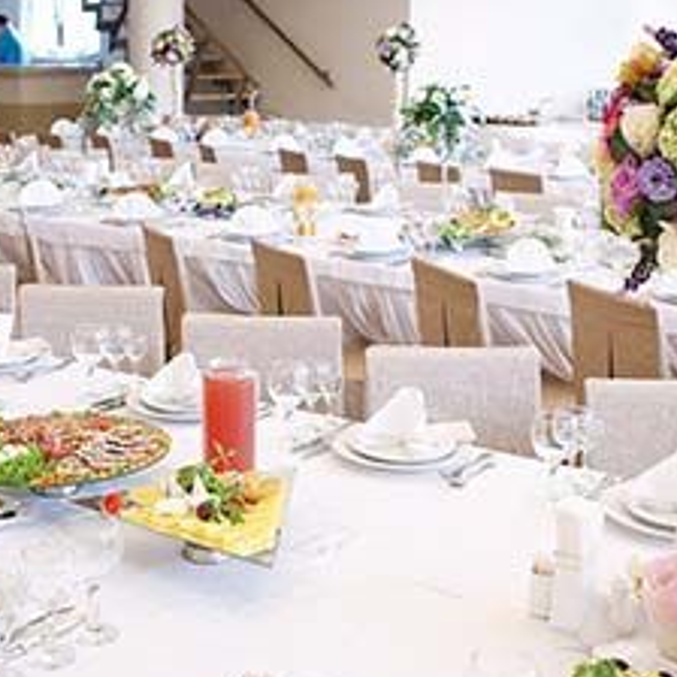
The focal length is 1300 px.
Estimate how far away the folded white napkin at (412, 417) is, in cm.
283.4
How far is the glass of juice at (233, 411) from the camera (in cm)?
247.3
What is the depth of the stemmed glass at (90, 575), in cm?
204.9
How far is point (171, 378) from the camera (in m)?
3.086
